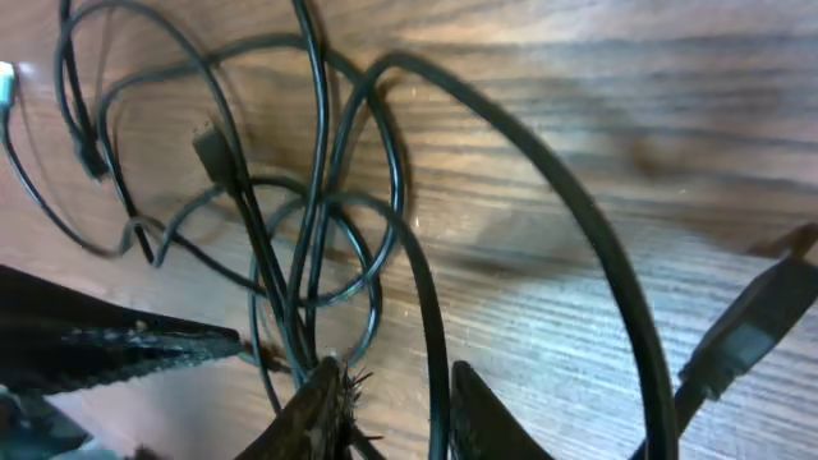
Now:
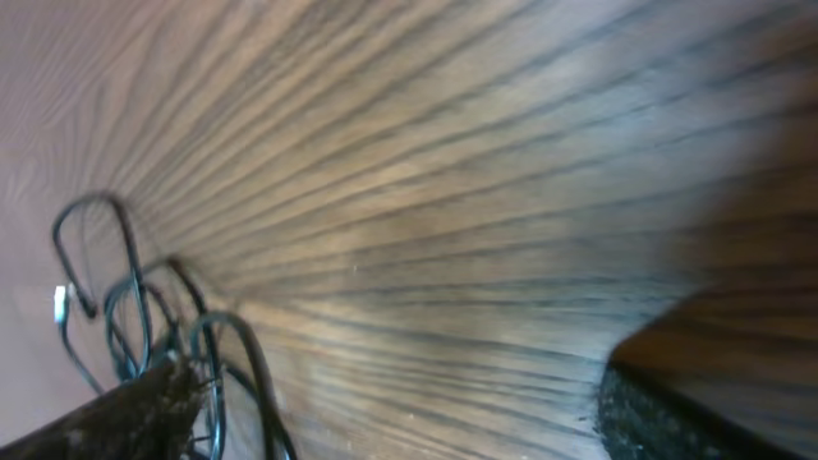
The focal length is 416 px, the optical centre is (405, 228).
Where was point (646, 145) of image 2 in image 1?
out of view
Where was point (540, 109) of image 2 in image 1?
out of view
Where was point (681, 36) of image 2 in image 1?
out of view
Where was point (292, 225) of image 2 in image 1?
out of view
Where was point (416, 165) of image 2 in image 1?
out of view
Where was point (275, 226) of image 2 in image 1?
out of view
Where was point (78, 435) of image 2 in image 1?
on the gripper
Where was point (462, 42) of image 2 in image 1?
out of view
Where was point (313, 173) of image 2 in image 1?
out of view
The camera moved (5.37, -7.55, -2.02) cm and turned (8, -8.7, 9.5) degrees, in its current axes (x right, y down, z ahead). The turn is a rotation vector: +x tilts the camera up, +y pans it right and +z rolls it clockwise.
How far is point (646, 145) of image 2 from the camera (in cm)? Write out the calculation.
Match in image 1: out of view, so can't triangulate
Estimated depth ≈ 7.8 cm
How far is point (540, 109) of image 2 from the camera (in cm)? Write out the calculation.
Match in image 1: out of view, so can't triangulate
Estimated depth ≈ 8.7 cm
